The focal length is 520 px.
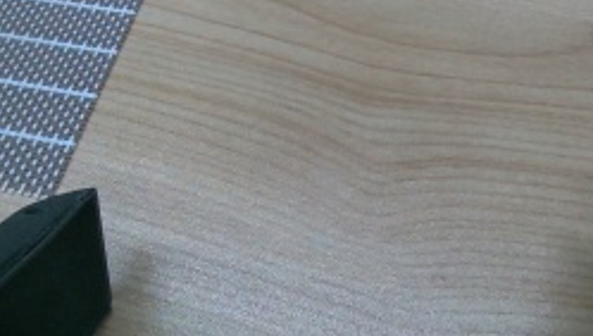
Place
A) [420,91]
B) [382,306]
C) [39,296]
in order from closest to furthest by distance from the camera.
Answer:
1. [39,296]
2. [382,306]
3. [420,91]

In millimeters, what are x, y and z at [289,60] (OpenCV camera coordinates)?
(-2, -25, 122)

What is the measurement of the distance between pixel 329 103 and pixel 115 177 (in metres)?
0.049

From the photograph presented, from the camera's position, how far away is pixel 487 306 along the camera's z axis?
9.7 cm

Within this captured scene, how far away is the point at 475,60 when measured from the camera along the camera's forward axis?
121mm

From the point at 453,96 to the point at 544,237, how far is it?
0.119 feet

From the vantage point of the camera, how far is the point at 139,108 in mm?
118

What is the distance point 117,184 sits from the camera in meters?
0.110

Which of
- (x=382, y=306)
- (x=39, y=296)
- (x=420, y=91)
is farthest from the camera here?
(x=420, y=91)

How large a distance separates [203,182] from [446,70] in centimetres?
6.1

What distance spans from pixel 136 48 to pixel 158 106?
0.018 meters

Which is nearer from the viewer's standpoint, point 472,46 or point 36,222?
point 36,222

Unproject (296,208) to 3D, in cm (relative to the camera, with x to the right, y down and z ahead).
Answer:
(0.0, 0.8, 10.6)

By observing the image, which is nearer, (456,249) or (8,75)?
(456,249)

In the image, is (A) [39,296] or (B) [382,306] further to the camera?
(B) [382,306]

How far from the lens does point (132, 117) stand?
11.7 centimetres

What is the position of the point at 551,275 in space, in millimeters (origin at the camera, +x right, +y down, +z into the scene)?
(50, 21, 99)

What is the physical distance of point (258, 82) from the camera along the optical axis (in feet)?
0.394

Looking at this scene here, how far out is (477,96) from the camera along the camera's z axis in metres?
0.117

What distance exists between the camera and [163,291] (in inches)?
3.93

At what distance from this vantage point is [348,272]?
0.100 metres

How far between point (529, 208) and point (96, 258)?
83 mm

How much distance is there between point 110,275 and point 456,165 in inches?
2.90
